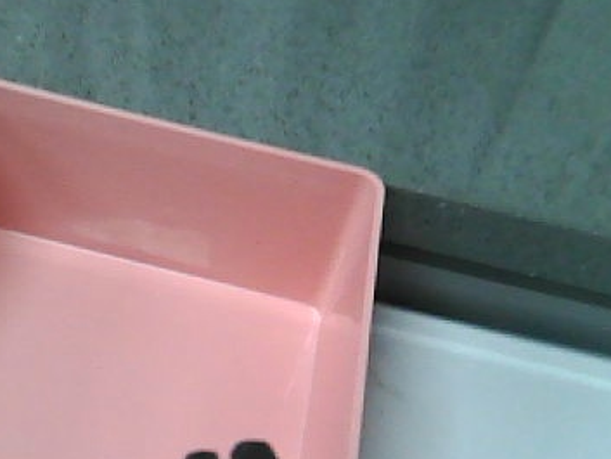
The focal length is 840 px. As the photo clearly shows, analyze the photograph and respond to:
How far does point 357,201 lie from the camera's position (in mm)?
450

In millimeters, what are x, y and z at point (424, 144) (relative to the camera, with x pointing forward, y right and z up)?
(487, 66, 47)

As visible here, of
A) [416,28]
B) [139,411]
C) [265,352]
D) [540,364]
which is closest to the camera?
[139,411]

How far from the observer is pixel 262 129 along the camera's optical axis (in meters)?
0.467

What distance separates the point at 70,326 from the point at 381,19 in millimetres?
295

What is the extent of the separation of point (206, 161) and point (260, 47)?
11.6cm

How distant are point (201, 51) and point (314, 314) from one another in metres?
0.172

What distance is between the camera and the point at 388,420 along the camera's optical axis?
45.4cm

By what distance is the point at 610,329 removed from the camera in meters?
0.508

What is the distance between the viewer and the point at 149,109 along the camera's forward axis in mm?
457

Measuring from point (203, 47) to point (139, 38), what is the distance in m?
0.039

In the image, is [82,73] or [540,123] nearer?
[82,73]

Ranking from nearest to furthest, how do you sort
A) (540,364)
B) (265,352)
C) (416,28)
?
(265,352) < (540,364) < (416,28)

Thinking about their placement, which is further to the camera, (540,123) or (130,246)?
(540,123)

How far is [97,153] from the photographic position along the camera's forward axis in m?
0.450

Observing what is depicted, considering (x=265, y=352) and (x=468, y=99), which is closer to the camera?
(x=265, y=352)

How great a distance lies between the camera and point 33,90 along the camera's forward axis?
43.6cm

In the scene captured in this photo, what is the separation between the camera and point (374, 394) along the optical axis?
1.526 ft

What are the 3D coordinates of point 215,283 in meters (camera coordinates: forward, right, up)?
(0.498, -0.053, -0.032)

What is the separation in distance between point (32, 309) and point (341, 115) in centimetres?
20.5

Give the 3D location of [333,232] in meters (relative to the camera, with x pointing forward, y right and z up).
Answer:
(0.465, 0.015, -0.002)

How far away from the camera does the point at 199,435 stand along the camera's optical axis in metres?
0.419

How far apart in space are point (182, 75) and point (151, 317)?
5.52 inches
